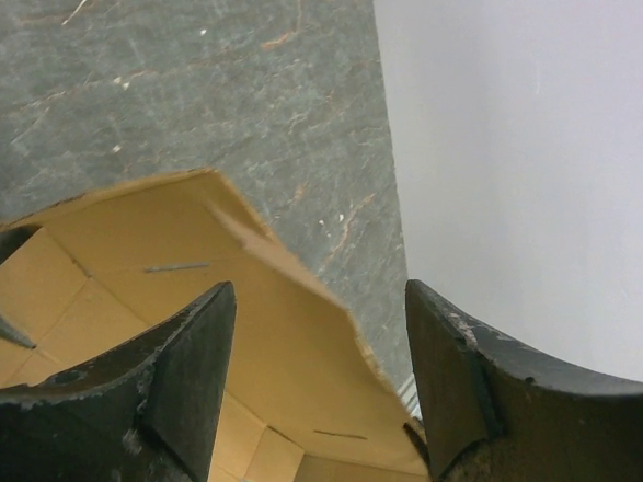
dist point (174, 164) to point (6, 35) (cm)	14.4
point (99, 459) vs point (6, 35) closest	point (99, 459)
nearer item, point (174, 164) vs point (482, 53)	point (174, 164)
